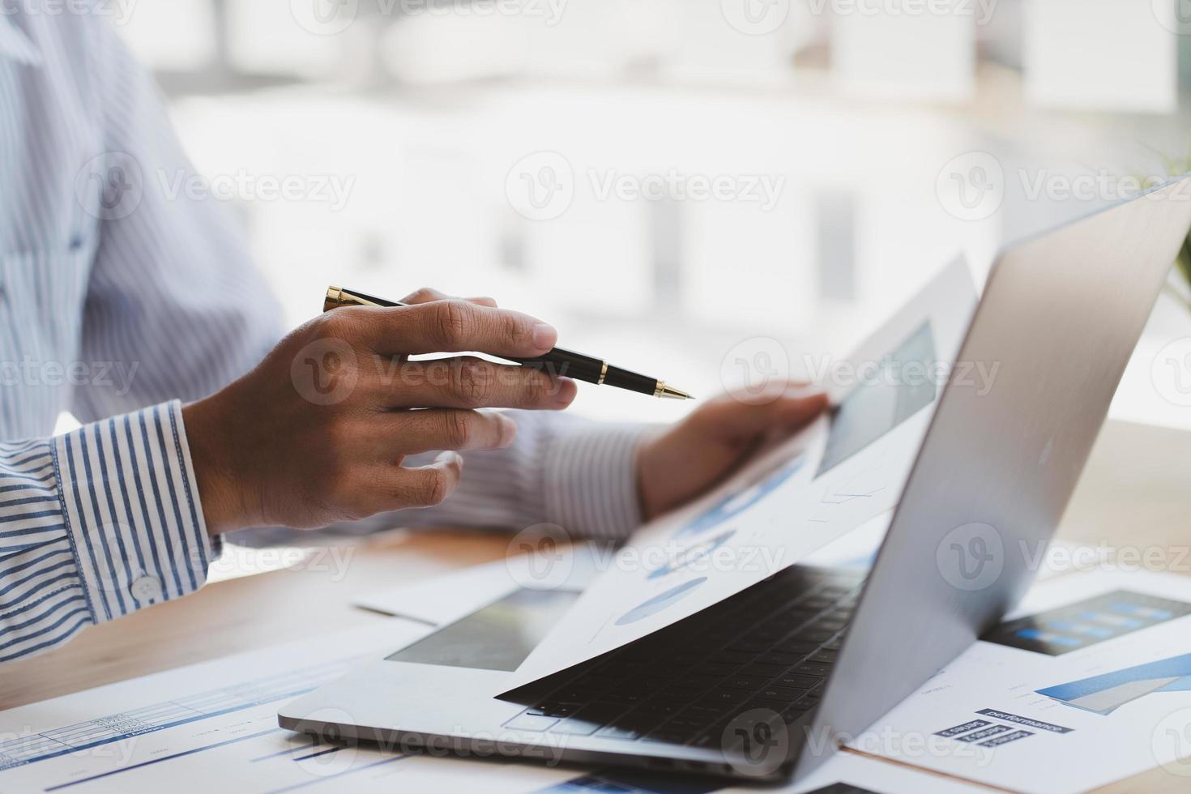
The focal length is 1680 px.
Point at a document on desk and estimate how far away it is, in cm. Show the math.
Location: (783, 488)
Edge pixels: (518, 685), (975, 302)
Size in the image = √((975 − 518)² + (685 − 302)²) = 596 px
Physical size ≈ 22.8 cm
Depth = focal length × physical size / size in the image = 1680 × 22.8 / 596 = 64.3 cm
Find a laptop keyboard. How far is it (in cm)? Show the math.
Location: (705, 666)
Edge pixels: (505, 726), (851, 612)
Size in the image = √((851 − 505)² + (726 − 612)²) = 364 px
Physical size ≈ 12.5 cm
Depth = focal length × physical size / size in the image = 1680 × 12.5 / 364 = 57.7 cm
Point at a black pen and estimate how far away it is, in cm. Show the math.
Location: (541, 362)
Edge pixels: (326, 291), (691, 398)
Size in the image = √((691 − 326)² + (398 − 291)²) = 380 px
Physical size ≈ 14.0 cm
Depth = focal length × physical size / size in the image = 1680 × 14.0 / 380 = 61.9 cm
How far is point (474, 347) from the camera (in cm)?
58.3
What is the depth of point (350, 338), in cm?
58.0
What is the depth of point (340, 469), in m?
0.591
